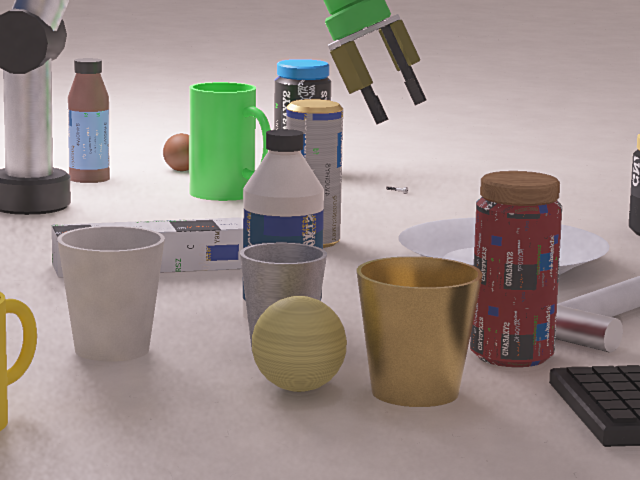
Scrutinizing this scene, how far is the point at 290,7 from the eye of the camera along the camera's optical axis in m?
3.627

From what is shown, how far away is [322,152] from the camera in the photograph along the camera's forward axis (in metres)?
1.666

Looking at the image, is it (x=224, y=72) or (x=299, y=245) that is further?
(x=224, y=72)

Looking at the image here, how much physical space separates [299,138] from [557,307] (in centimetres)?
24.3

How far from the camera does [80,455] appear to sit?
1.150 m

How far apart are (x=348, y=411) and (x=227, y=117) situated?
0.675m

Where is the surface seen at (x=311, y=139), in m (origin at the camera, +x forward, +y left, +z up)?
(1.662, 0.008, 0.093)

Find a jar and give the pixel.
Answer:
(517,268)

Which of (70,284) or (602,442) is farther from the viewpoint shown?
(70,284)

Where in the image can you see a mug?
[223, 139]

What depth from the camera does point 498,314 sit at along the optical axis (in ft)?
4.380

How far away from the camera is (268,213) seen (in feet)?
4.659

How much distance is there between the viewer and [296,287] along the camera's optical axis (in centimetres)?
133.3

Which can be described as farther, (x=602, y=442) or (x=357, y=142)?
(x=357, y=142)

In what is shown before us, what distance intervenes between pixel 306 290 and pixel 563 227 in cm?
43.8

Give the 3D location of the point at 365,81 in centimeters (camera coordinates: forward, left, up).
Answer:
(172.2, -4.4, 15.2)

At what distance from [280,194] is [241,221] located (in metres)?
0.218

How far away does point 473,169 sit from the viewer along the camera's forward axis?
206.9 centimetres

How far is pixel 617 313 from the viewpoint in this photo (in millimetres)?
1475
